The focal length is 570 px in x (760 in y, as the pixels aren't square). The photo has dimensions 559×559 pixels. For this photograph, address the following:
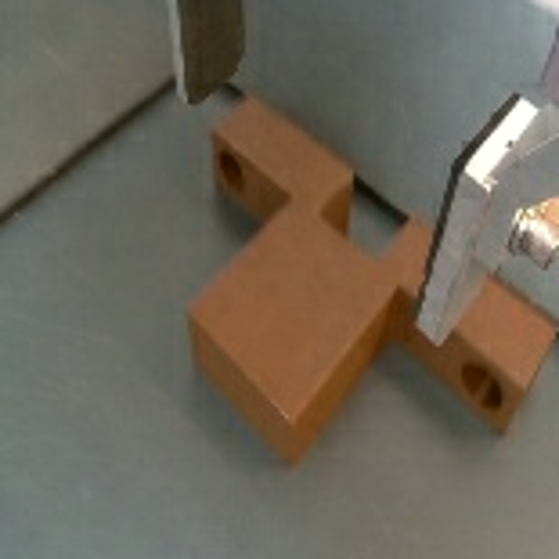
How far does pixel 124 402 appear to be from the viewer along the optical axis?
24.8cm

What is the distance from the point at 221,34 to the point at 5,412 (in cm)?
16.1

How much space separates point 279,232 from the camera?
258 millimetres

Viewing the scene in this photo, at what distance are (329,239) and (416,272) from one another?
0.040 m

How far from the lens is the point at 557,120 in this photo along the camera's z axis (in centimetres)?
10.2

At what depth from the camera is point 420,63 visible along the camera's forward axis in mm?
297

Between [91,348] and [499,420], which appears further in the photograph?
[91,348]

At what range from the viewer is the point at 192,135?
1.116 feet

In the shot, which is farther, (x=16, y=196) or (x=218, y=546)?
(x=16, y=196)

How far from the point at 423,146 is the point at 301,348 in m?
0.120

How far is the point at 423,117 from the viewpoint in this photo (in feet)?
0.969

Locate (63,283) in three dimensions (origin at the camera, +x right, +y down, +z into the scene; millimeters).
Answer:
(-108, 1, 282)

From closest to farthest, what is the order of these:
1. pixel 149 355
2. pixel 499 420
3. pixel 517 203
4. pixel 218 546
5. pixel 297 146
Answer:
pixel 517 203 < pixel 218 546 < pixel 499 420 < pixel 149 355 < pixel 297 146

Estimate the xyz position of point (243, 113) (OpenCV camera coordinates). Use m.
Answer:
(-0.019, -0.066, 0.302)

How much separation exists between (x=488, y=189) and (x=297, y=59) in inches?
9.47

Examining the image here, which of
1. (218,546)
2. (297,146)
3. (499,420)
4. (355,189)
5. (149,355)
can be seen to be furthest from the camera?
(355,189)

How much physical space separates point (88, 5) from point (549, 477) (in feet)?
0.991

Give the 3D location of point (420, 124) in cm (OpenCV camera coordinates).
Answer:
(7.4, -6.1, 29.7)

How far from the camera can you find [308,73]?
0.329 meters

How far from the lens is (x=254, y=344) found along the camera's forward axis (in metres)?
0.227

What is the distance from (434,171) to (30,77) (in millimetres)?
221

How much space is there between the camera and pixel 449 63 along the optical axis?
0.290 m
